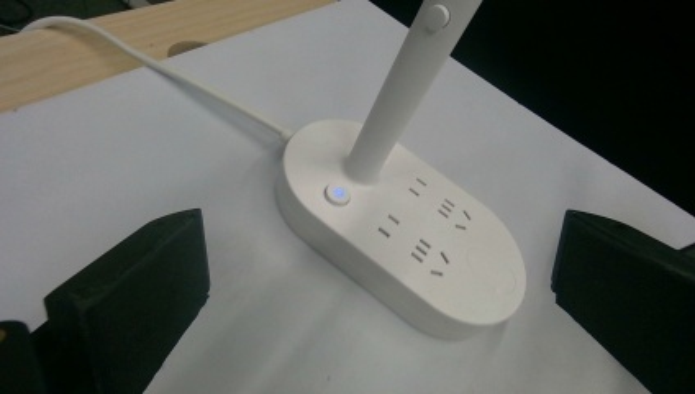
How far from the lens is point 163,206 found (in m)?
0.213

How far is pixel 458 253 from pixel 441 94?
0.221 meters

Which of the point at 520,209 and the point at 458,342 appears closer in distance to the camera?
the point at 458,342

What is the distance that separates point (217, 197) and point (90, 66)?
17.3cm

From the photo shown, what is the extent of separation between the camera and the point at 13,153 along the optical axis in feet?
0.666

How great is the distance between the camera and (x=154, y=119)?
0.248m

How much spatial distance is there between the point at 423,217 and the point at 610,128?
0.522 metres

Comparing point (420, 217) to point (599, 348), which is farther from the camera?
point (599, 348)

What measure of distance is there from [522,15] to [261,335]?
0.584 metres

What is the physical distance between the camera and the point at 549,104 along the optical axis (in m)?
0.592

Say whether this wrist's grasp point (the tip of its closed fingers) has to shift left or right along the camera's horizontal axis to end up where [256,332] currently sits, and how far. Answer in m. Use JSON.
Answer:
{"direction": "left", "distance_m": 0.058}

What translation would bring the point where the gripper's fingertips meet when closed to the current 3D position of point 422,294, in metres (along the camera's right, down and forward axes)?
(0.032, 0.047, 0.084)

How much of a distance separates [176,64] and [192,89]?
1.22 inches

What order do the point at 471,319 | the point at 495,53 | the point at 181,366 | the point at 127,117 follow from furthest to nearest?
the point at 495,53 > the point at 127,117 > the point at 471,319 > the point at 181,366

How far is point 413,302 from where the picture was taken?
0.202 meters

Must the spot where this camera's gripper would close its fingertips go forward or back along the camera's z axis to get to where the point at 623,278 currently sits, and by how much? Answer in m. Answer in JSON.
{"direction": "back", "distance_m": 0.043}

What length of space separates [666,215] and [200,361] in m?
0.474

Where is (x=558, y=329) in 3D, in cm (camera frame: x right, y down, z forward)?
(14.9, 9.3, 25.1)

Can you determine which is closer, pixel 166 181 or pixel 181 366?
pixel 181 366

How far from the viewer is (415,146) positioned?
32.0cm

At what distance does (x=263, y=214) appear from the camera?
230mm

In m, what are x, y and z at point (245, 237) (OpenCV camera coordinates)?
(-0.063, 0.024, 0.217)

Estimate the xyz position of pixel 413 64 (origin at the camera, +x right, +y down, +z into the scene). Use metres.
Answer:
(0.031, -0.062, 0.166)

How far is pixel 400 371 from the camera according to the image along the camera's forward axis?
19.9 centimetres

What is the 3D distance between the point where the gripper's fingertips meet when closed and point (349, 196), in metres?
0.107

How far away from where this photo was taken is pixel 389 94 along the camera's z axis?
18.2cm

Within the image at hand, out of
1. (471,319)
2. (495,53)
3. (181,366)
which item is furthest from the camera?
(495,53)
